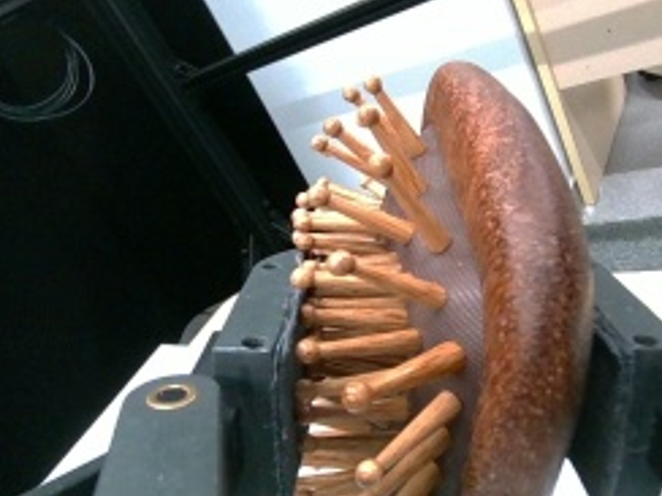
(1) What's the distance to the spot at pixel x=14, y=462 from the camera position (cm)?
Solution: 125 cm or so.
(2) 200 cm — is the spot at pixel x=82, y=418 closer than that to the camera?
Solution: Yep.
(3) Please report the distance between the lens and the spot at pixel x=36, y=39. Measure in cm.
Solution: 134 cm from the camera.
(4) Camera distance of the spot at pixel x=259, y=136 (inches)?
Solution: Its depth is about 56 in.
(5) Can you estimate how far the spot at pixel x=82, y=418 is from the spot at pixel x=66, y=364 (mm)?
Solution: It comes to 133 mm.
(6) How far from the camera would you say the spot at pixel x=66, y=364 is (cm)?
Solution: Looks like 135 cm.
